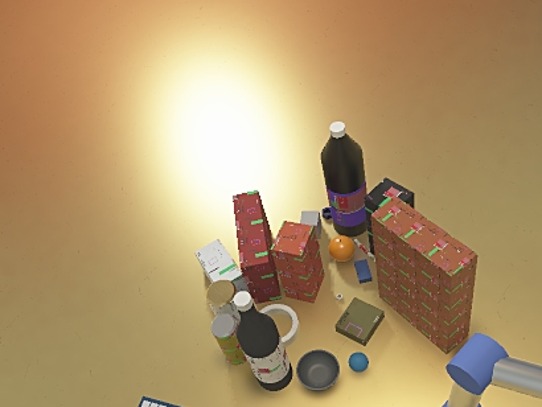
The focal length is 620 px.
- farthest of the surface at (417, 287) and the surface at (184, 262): the surface at (184, 262)
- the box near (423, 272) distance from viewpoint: 3.6 feet
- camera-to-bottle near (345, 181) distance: 4.3 feet
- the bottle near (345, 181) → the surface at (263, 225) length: 0.7 feet
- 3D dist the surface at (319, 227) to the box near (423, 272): 1.3 feet
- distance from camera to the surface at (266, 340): 3.6 feet
